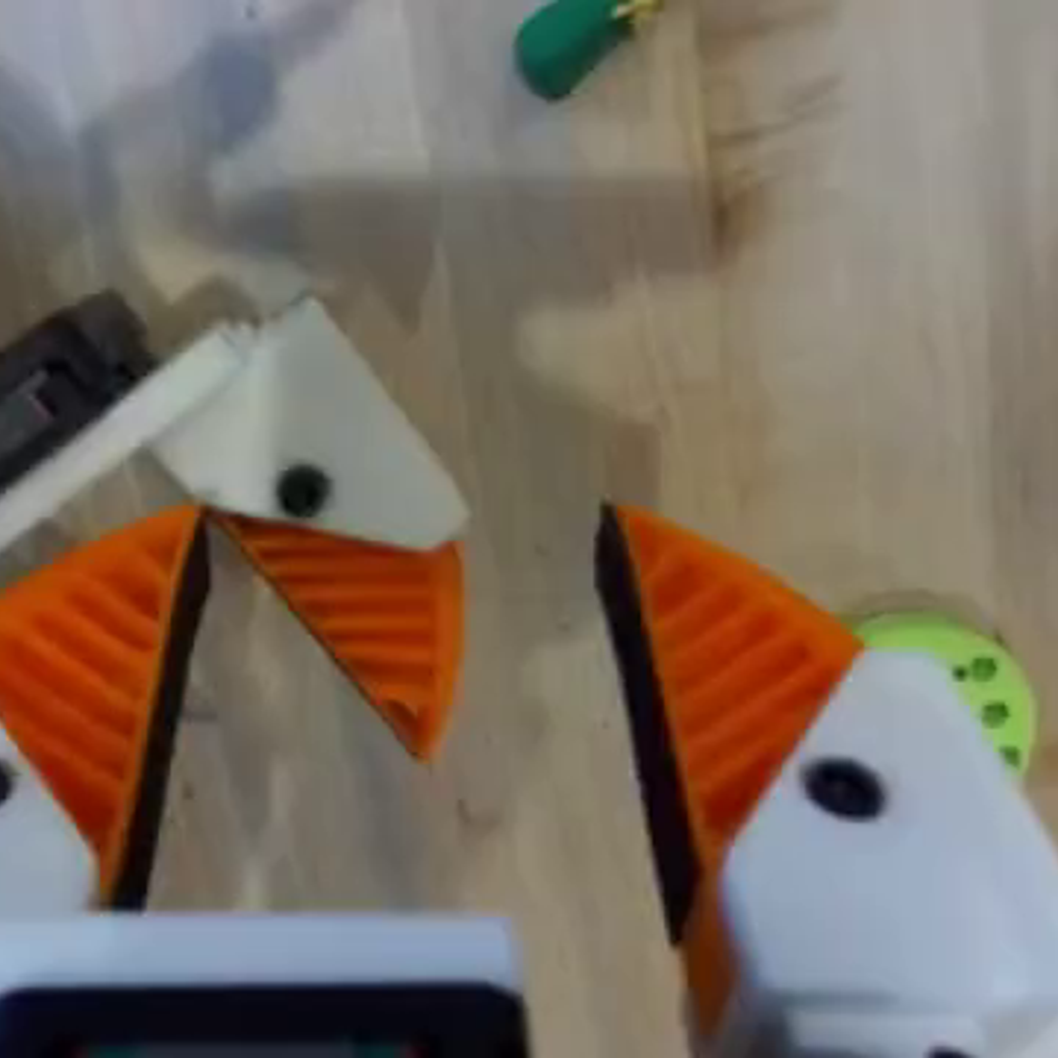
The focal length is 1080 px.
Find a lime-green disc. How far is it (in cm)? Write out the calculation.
Position in the image: (1006, 689)
Edges: (897, 612), (1035, 731)
Size in the image = sqrt((1035 - 897)^2 + (731 - 612)^2) = 182 px
True size: about 6.7 cm
Distance from the camera = focal length * true size / size in the image = 1080 * 6.7 / 182 = 39.8 cm
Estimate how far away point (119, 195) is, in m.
0.36
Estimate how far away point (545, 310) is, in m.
0.37
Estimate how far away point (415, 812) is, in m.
0.42
